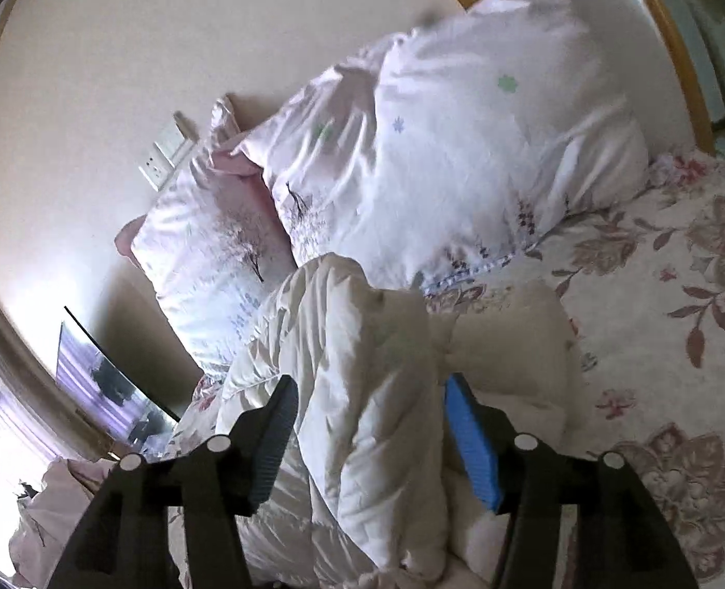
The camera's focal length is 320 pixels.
- Guess how far point (149, 142) is from the lens. Answer in mm.
- 505 millimetres.
- How far off is point (579, 171) from point (499, 270), in mm?
- 154 millimetres.
- What's the camera depth reading for point (499, 270), in mm?
- 358 millimetres.
- What's the camera's distance to point (579, 171), in mm?
- 266 millimetres.
- What's the camera depth reading for point (593, 446), in mm?
- 150 millimetres.
- Report the depth value at point (161, 131). Answer in mm.
- 488 millimetres.
- Checking: how far is point (149, 142) from point (161, 131), in mm?
- 47 millimetres.
